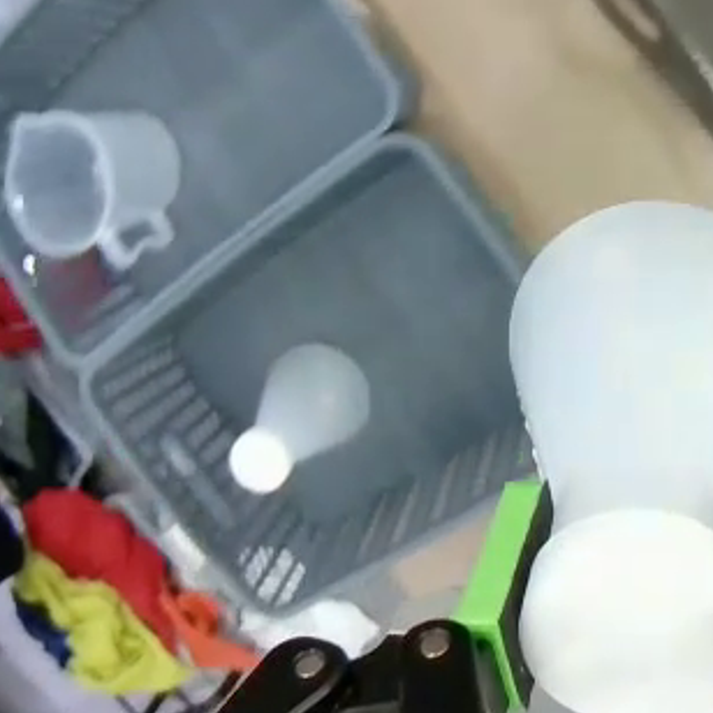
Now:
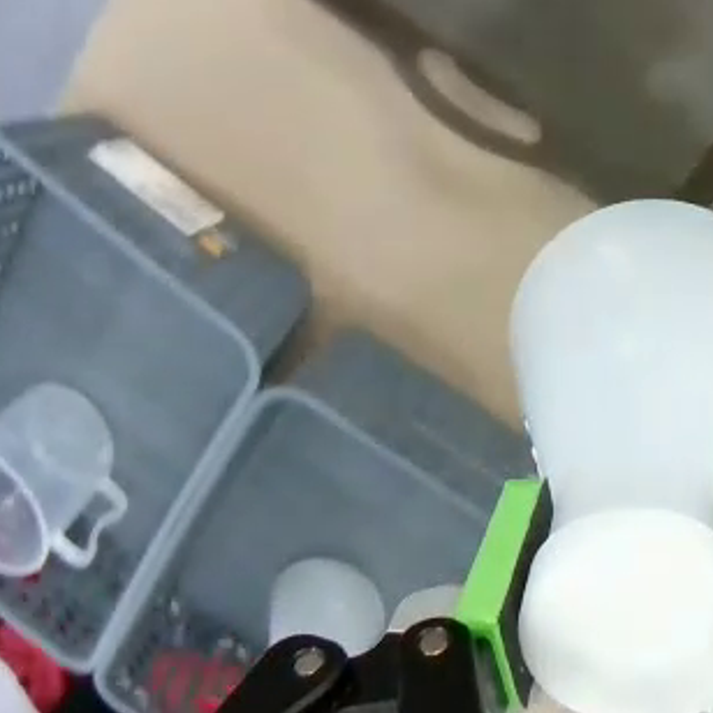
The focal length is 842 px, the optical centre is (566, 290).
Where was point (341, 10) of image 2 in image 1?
out of view
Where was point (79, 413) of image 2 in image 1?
[157, 149]
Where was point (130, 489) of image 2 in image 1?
[178, 226]
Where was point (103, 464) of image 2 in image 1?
[162, 197]
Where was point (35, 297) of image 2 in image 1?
[165, 34]
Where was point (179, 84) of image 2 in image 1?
out of view
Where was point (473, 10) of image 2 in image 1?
out of view
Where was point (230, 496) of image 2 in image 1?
[269, 266]
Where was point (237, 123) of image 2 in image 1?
out of view
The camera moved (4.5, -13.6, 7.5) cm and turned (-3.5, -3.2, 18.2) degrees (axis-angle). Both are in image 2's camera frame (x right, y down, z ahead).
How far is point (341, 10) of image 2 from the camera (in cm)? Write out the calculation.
Match in image 1: out of view, so can't triangulate
Depth: about 43.9 cm
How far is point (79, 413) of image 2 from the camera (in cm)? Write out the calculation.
Match in image 1: (157, 149)
Lens distortion: too large to triangulate
Depth: about 51.8 cm
